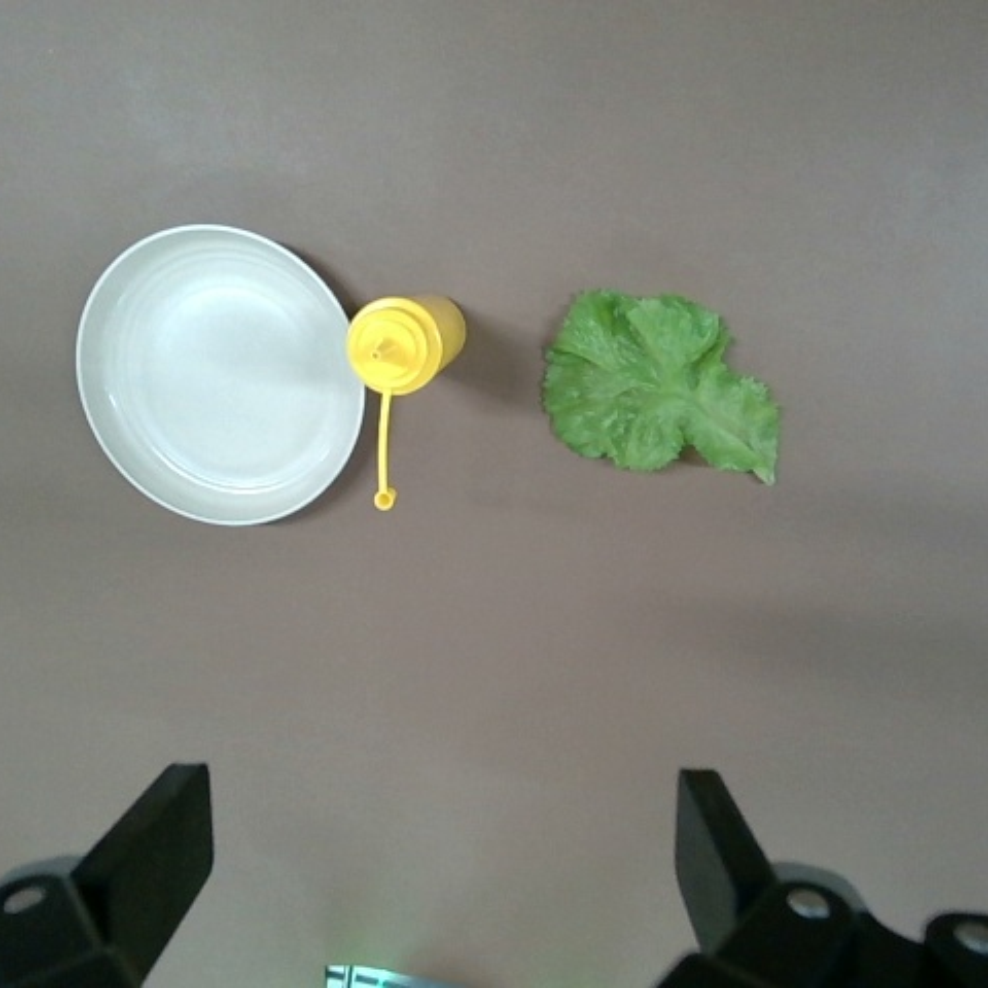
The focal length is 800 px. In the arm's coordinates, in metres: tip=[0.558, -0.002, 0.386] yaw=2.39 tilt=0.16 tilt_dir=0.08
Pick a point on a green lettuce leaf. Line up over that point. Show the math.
Green lettuce leaf: pixel (643, 390)
Spot straight below the gripper: (545, 450)
Gap right in the image ≈ 0.064 m
Gap up in the image ≈ 0.042 m
Image right, in the arm's axes = (cos(yaw), sin(yaw)) = (cos(2.39), sin(2.39)) = (-0.731, 0.683)
Image up, in the arm's axes = (-sin(yaw), cos(yaw)) = (-0.683, -0.731)
Move = gap right × image right + gap up × image up = 0.064 × (-0.731, 0.683) + 0.042 × (-0.683, -0.731) = (-0.075, 0.013) m
Goal = tip + move = (0.558, -0.002) + (-0.075, 0.013) = (0.483, 0.011) m
Length of the move = √((-0.075)² + 0.013²) = 0.076 m
Lined up before moving (within 0.02 m)? 0.076 ≥ 0.02, so no
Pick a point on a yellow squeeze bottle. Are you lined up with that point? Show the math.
Yellow squeeze bottle: pixel (404, 340)
Spot straight below the gripper: (545, 450)
Gap right in the image ≈ -0.060 m
Gap up in the image ≈ 0.080 m
Image right, in the arm's axes = (cos(yaw), sin(yaw)) = (cos(2.39), sin(2.39)) = (-0.731, 0.683)
Image up, in the arm's axes = (-sin(yaw), cos(yaw)) = (-0.683, -0.731)
Move = gap right × image right + gap up × image up = -0.060 × (-0.731, 0.683) + 0.080 × (-0.683, -0.731) = (-0.011, -0.099) m
Goal = tip + move = (0.558, -0.002) + (-0.011, -0.099) = (0.547, -0.101) m
Length of the move = √((-0.011)² + (-0.099)²) = 0.100 m
Lined up (within 0.02 m)? 0.100 ≥ 0.02, so no
